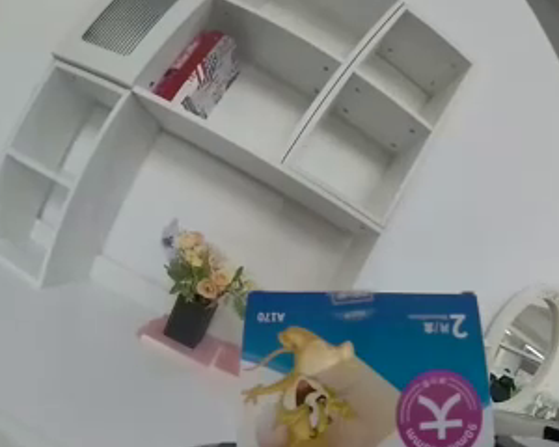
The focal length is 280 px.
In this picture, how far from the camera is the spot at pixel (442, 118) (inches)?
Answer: The camera is 27.8 in from the spot at pixel (442, 118).
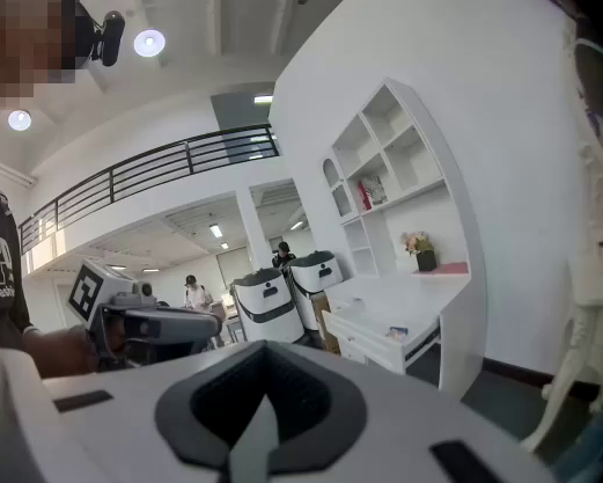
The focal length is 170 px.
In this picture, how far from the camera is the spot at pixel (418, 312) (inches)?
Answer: The camera is 28.4 in from the spot at pixel (418, 312).
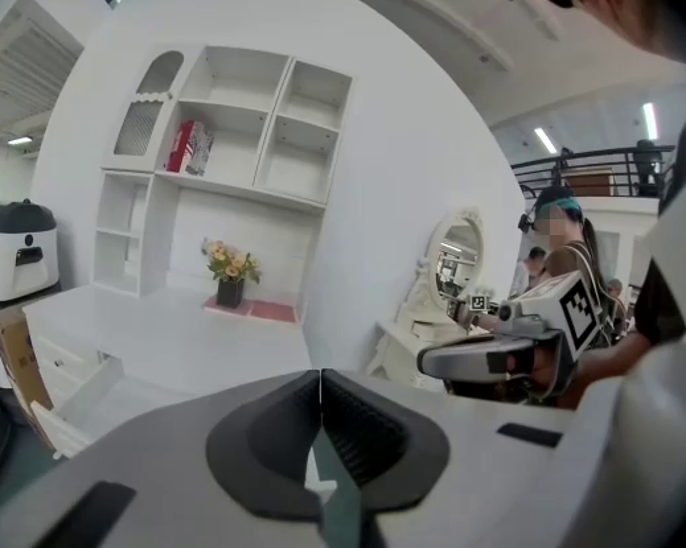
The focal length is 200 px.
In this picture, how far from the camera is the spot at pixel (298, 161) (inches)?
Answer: The camera is 35.4 in from the spot at pixel (298, 161).
